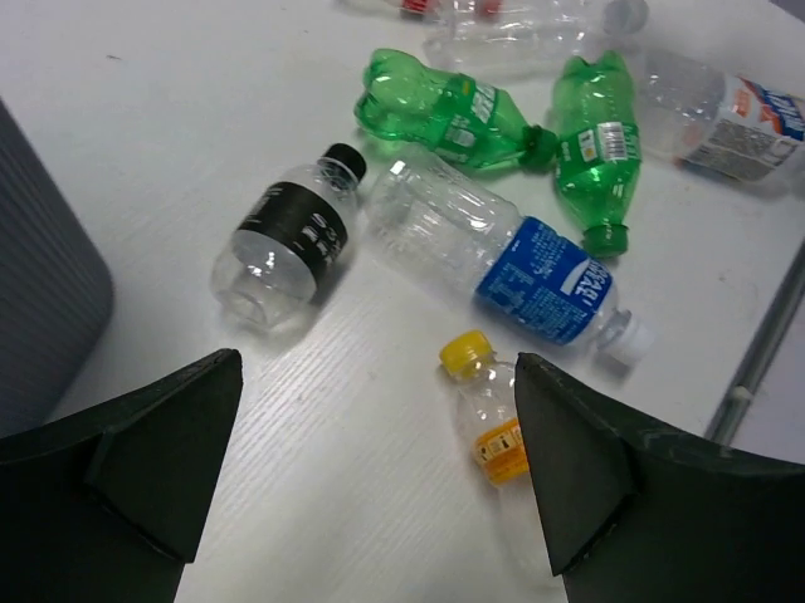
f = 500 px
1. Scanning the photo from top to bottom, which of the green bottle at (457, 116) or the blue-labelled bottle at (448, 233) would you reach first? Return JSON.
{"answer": "the green bottle"}
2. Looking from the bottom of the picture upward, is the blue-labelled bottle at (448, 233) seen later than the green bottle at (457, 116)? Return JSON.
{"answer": "no"}
